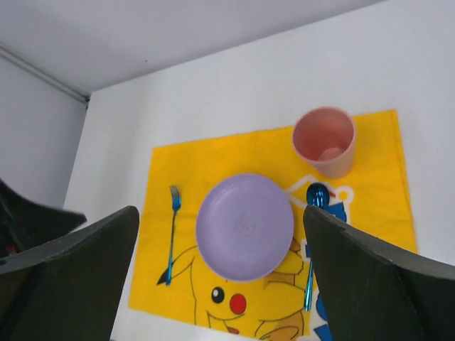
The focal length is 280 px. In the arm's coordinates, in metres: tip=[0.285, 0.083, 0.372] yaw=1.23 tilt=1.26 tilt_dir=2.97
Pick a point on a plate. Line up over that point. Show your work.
Plate: at (245, 226)
Where the gripper would land: (324, 253)
Offset right in the picture ≈ -0.139 m
Offset up in the picture ≈ 0.054 m
Picture right, in the arm's axes = (cos(yaw), sin(yaw)) = (cos(1.23), sin(1.23)) = (0.334, 0.942)
Picture up, in the arm's axes = (-sin(yaw), cos(yaw)) = (-0.942, 0.334)
Move = offset right × picture right + offset up × picture up = -0.139 × (0.334, 0.942) + 0.054 × (-0.942, 0.334) = (-0.097, -0.113) m
New position = tip + move = (0.285, 0.083) + (-0.097, -0.113) = (0.188, -0.030) m
Length of the move = √((-0.097)² + (-0.113)²) = 0.149 m
Lined up already (within 0.02 m)? 0.149 ≥ 0.02, so no
